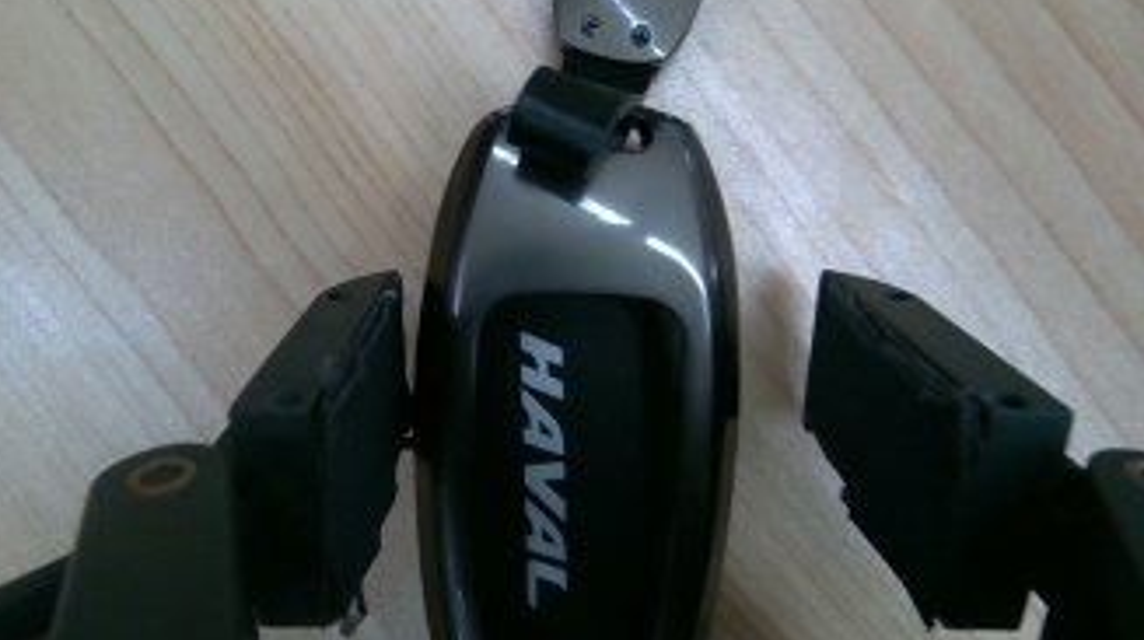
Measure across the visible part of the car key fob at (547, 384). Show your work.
True size ≈ 3.4 cm
Endpoints: (418, 384), (736, 384)
Apparent size = 736 - 418 = 318 px
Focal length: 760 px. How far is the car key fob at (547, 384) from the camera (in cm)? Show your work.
Distance = focal length · true size / apparent size = 760 · 3.4 / 318 = 8.1 cm
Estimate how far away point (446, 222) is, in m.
0.082
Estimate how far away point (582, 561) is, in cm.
8.2
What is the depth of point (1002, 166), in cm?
11.1
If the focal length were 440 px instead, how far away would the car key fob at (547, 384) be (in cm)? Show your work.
Distance = focal length · true size / apparent size = 440 · 3.4 / 318 = 4.7 cm
